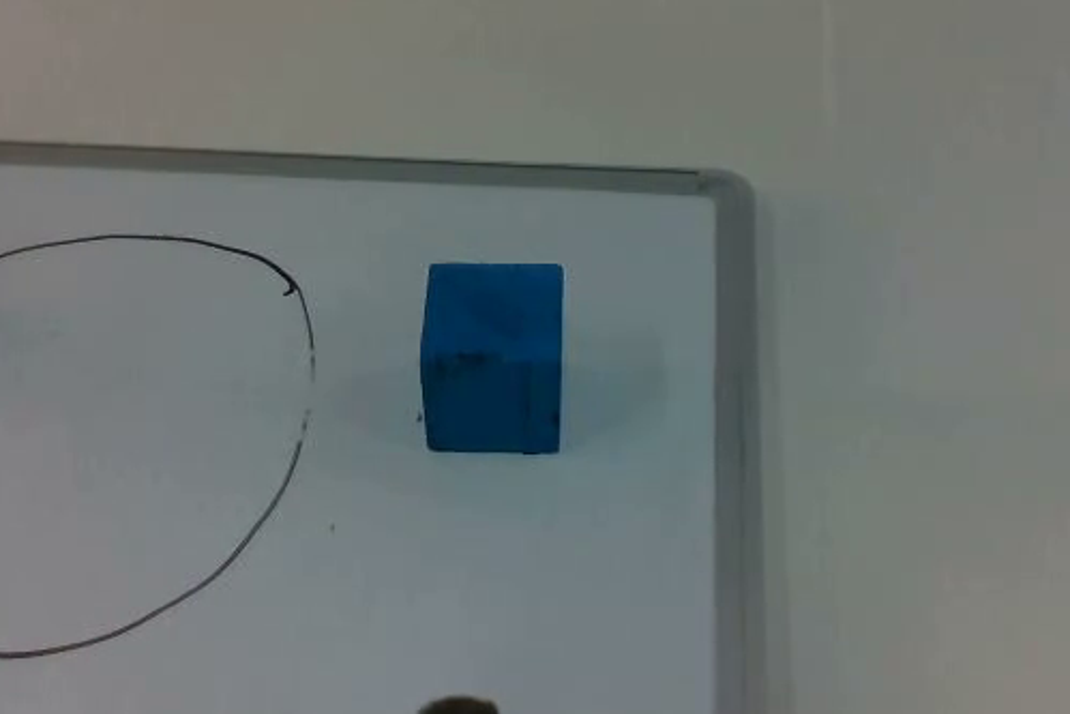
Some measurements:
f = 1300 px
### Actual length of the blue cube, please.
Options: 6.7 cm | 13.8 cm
6.7 cm

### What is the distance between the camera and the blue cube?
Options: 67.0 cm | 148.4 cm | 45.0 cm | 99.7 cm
45.0 cm

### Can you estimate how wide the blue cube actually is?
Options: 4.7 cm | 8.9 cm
4.7 cm

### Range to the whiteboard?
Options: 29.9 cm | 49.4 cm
49.4 cm

